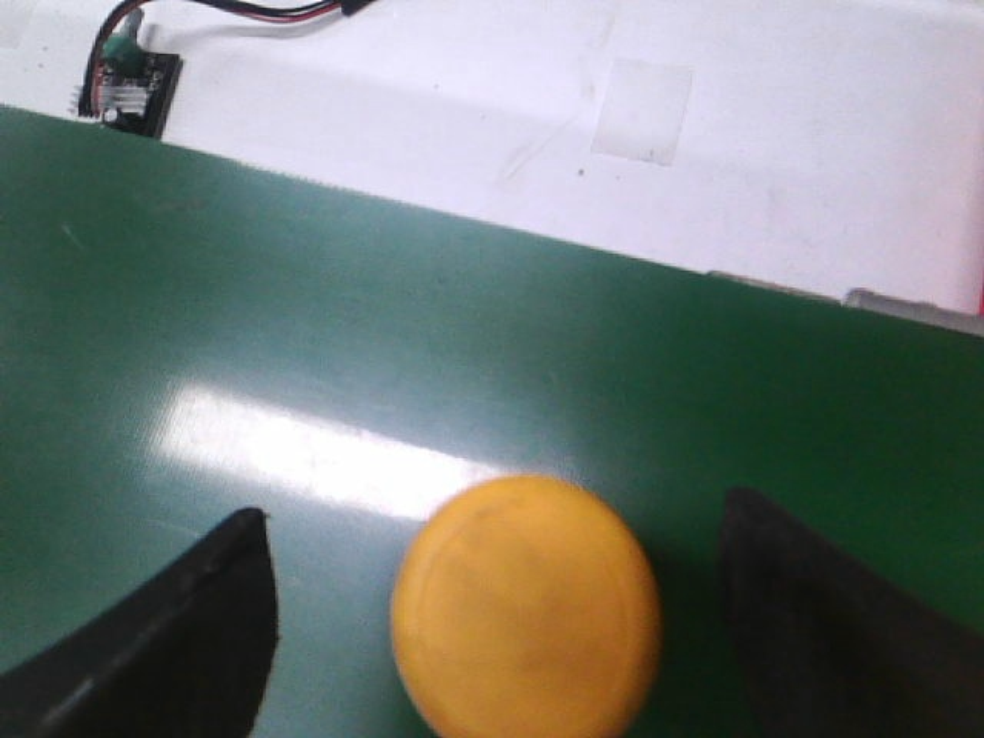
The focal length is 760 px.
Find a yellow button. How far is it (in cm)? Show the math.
Pixel: (528, 626)
Edges: (392, 607), (658, 607)
Apparent size = 658 - 392 = 266 px
True size ≈ 4.5 cm
Distance = focal length * true size / apparent size = 760 * 4.5 / 266 = 12.9 cm
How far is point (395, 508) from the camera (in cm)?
18.6
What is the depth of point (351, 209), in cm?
20.8
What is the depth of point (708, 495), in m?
0.179
